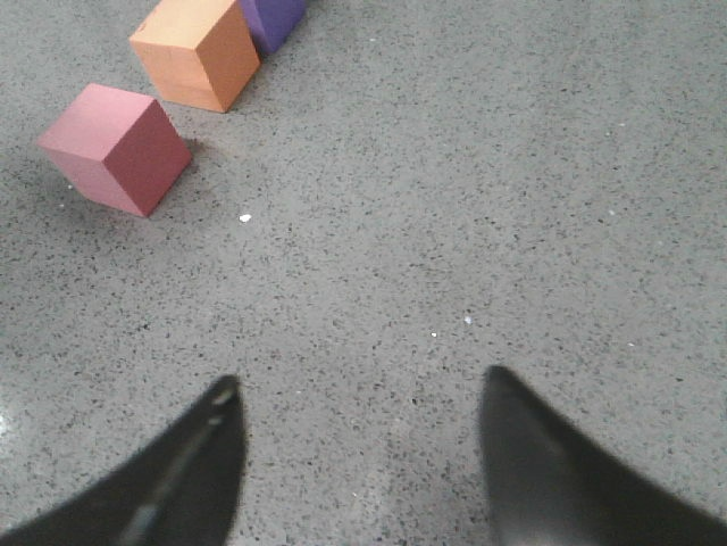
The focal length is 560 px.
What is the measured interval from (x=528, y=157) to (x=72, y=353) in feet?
1.03

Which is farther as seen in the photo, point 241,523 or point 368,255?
point 368,255

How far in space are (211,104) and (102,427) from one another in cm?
24.9

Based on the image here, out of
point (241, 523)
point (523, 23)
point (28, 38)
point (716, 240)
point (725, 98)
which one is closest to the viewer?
point (241, 523)

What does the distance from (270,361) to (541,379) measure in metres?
0.15

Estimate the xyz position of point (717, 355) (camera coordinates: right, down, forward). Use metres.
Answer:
(0.181, 0.048, 0.285)

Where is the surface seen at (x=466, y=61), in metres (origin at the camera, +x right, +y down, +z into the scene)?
(0.082, -0.152, 0.431)

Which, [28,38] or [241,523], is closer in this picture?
[241,523]

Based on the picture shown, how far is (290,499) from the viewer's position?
280mm

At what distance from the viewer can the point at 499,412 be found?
11.0 centimetres

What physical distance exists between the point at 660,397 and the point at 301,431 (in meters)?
0.18

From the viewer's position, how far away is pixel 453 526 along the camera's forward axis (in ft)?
0.86

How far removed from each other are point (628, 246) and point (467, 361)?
0.12 metres

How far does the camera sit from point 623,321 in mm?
302

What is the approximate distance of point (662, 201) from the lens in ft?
1.11

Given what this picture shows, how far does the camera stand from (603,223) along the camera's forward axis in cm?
33.6

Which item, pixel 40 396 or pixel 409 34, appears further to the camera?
pixel 409 34

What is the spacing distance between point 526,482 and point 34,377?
13.08 inches

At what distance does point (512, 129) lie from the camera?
0.39 metres

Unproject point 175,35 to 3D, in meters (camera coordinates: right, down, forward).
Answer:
(-0.132, -0.161, 0.405)

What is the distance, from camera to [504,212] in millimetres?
352

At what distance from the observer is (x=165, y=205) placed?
0.40 metres

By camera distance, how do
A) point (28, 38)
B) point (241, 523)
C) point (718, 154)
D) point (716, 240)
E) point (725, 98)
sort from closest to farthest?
point (241, 523), point (716, 240), point (718, 154), point (725, 98), point (28, 38)
